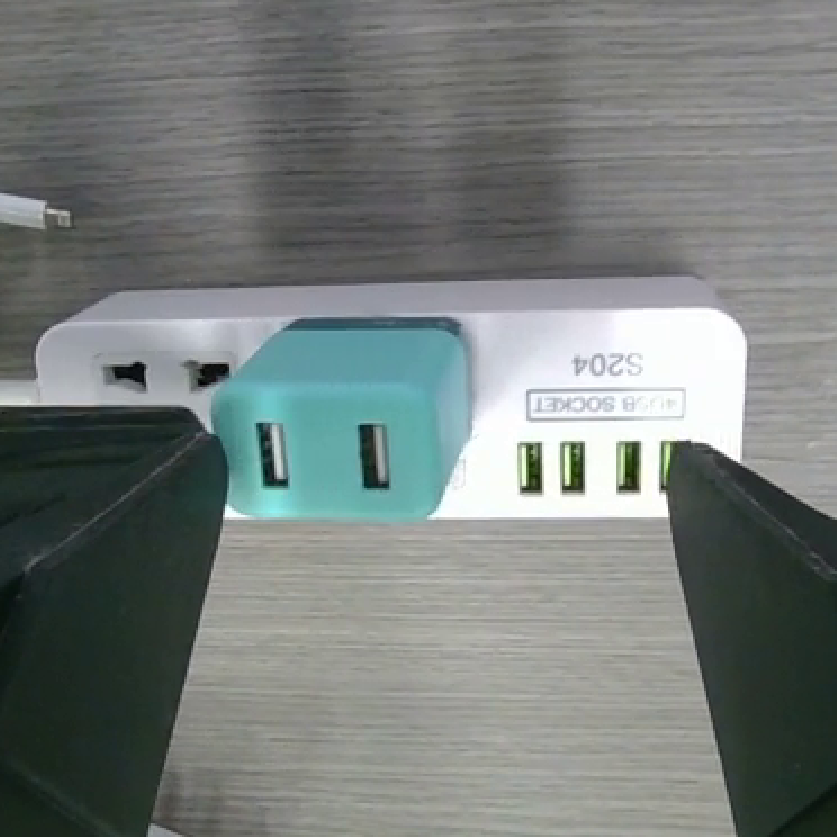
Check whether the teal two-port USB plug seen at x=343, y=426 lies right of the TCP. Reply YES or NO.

NO

